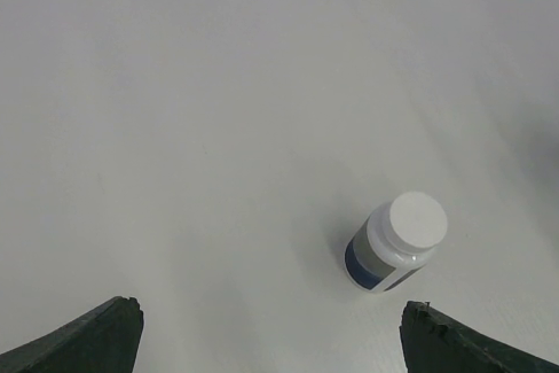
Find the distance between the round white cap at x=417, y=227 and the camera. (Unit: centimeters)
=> 27.7 centimeters
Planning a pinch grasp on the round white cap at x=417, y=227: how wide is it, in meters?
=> 0.037 meters
